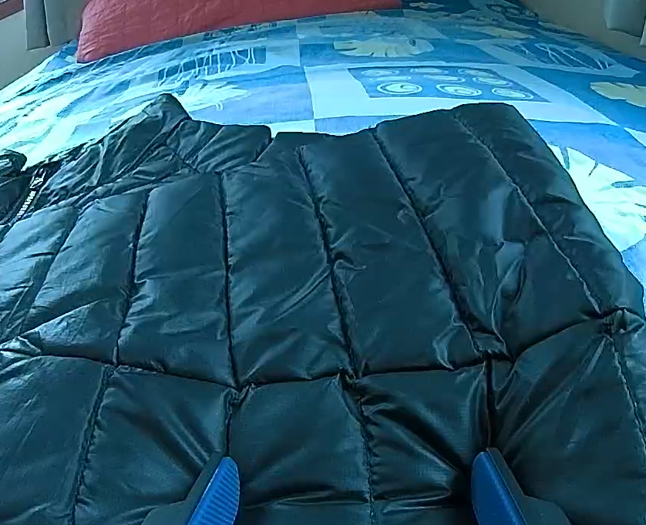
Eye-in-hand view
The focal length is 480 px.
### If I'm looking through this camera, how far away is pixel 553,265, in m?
Roughly 0.132 m

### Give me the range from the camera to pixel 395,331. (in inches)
Roughly 5.3 in

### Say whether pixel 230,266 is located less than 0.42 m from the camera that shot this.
Yes

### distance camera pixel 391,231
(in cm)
Roughly 16.7 cm

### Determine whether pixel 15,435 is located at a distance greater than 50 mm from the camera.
Yes

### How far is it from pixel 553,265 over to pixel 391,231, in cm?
Roughly 5.8 cm

